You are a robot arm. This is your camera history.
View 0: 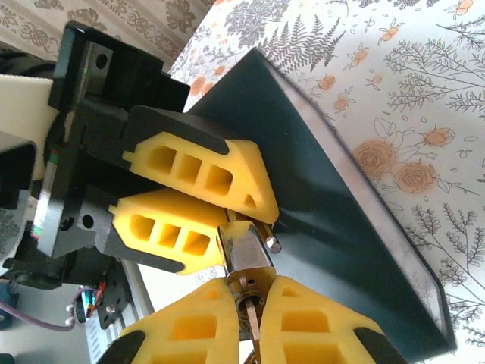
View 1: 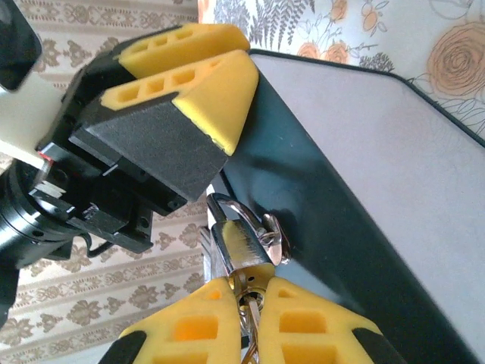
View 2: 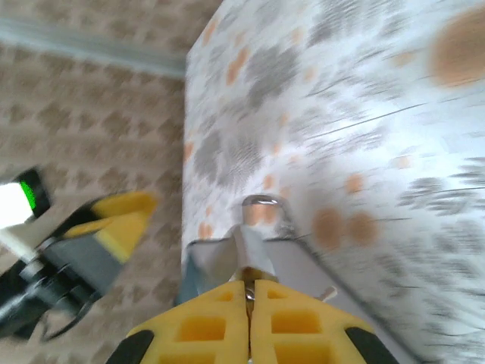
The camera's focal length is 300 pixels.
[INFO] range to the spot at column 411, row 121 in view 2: 0.21 meters
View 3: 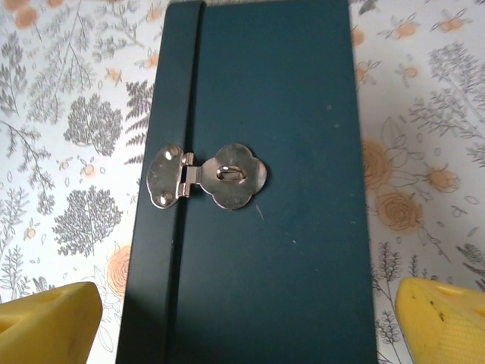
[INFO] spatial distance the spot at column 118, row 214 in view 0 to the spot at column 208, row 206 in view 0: 0.04 meters
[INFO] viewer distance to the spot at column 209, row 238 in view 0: 0.13 meters
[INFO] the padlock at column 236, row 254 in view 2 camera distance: 0.09 meters
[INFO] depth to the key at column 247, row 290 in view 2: 0.08 meters
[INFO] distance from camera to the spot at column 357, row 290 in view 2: 0.24 meters
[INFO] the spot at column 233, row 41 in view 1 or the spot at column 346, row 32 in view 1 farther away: The spot at column 346, row 32 in view 1
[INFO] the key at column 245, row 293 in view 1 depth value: 0.08 meters
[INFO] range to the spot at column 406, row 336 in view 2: 0.21 meters
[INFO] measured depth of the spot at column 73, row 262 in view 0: 0.44 meters
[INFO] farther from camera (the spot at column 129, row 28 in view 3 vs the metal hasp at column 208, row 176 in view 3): The spot at column 129, row 28 in view 3
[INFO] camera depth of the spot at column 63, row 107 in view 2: 0.69 meters
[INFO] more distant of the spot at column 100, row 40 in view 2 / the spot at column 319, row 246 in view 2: The spot at column 100, row 40 in view 2
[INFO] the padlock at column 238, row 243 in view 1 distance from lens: 0.10 meters
